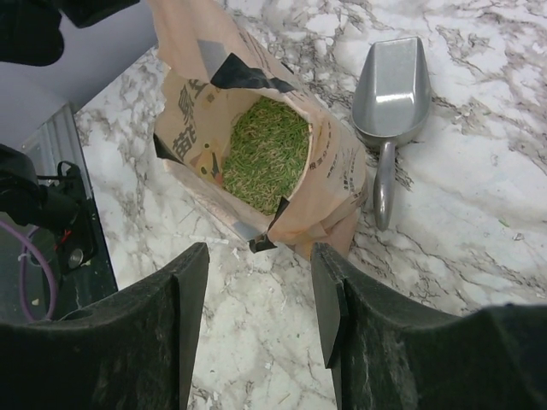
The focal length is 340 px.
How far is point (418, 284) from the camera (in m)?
0.312
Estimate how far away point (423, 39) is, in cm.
40.8
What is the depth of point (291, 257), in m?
0.374
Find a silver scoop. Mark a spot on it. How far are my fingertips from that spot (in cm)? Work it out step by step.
Where the fingertips would meet: pixel (259, 247), depth ~ 14.9 cm
Silver scoop: pixel (393, 94), depth ~ 39.4 cm
Ahead = object depth - fingertip depth = 39.4 - 14.9 = 24.5 cm
Right of the fingertips ~ 14.6 cm
Down from the fingertips ~ -15.0 cm
Straight-line distance = sqrt(ahead**2 + right**2 + down**2) = sqrt(24.5**2 + 14.6**2 + (-15.0)**2) = 32.2 cm
